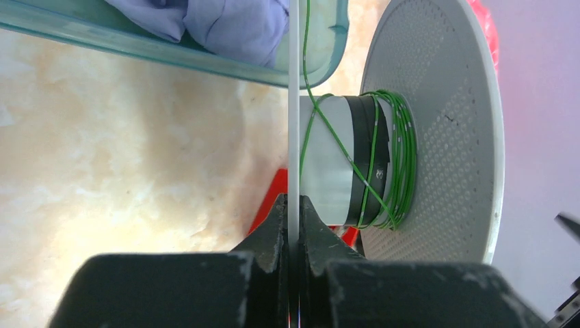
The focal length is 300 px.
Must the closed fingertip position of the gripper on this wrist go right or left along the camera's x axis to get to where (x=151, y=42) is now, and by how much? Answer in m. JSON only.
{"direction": "left", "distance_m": 0.094}

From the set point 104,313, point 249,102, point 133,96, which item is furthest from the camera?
point 249,102

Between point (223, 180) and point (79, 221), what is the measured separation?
135 millimetres

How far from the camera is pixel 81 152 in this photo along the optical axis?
23.9 cm

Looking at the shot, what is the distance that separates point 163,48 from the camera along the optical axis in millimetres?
198

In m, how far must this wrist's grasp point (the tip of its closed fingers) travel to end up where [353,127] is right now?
0.05

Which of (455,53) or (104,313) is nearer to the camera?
(104,313)

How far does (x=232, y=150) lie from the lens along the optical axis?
0.34 metres

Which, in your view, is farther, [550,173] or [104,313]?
[550,173]

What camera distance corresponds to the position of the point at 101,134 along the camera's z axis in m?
0.25

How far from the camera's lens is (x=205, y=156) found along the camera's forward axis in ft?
1.03

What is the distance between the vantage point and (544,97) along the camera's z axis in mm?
639

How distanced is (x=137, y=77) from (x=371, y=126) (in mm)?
217

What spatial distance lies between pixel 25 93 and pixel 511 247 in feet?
3.18

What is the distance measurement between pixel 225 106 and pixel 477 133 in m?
0.27

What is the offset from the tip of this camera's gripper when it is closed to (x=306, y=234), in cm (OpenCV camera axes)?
(0.4, 0.3, -5.6)

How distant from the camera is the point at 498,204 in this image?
0.314 feet

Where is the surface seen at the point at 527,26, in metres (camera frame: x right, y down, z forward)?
(0.502, -0.296, 0.630)

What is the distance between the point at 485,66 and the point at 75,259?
1.010ft

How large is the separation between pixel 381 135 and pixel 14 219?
26.6 cm

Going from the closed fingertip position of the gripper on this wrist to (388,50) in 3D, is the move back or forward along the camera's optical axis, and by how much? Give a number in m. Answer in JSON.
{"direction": "forward", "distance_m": 0.030}

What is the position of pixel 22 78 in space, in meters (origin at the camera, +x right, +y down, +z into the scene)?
(-0.197, -0.062, 0.212)

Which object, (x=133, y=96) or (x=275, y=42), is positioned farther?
(x=275, y=42)

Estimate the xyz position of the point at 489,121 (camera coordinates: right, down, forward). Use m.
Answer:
(0.065, -0.014, 0.098)

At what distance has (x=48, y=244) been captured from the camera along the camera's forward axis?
0.756 feet

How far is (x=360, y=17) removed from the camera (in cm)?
47.0

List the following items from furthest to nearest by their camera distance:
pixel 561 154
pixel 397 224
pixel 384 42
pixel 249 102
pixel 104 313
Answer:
1. pixel 561 154
2. pixel 249 102
3. pixel 384 42
4. pixel 397 224
5. pixel 104 313
